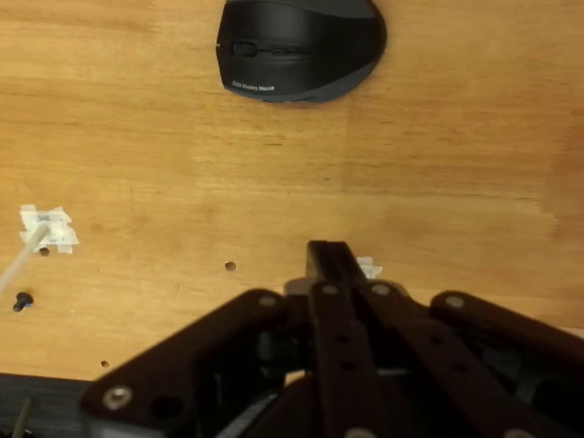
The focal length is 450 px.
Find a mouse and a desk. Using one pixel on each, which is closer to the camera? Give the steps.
Mouse: at (301, 52), depth: about 25.6 cm
Desk: at (431, 157), depth: about 31.5 cm
Depths: 25.6 < 31.5
Closer: mouse
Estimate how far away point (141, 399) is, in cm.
8.6
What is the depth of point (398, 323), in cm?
10.5
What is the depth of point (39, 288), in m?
0.402
